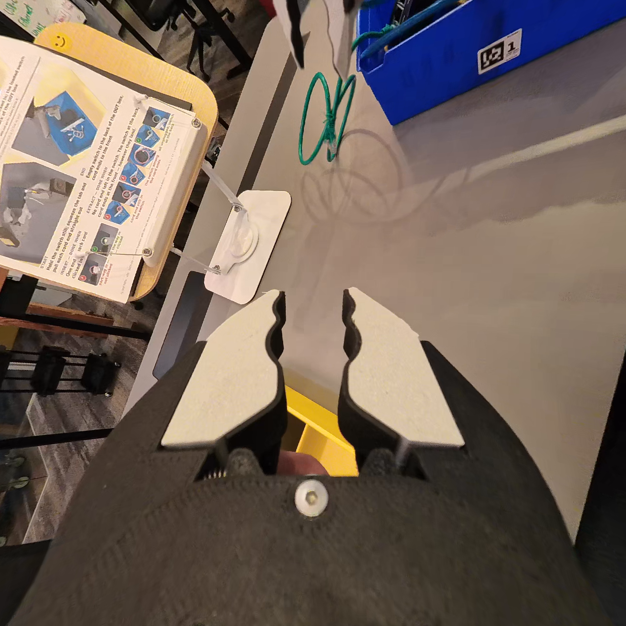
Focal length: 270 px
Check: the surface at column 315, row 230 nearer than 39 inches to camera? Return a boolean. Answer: True
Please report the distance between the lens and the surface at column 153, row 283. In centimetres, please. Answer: Approximately 37.0 centimetres.
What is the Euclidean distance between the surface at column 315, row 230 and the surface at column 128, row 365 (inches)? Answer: Approximately 89.8 inches.
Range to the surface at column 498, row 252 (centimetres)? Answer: Approximately 28.6 centimetres.
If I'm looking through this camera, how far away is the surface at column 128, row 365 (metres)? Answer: Approximately 2.097 metres.
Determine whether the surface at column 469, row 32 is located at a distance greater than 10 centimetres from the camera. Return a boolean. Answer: True
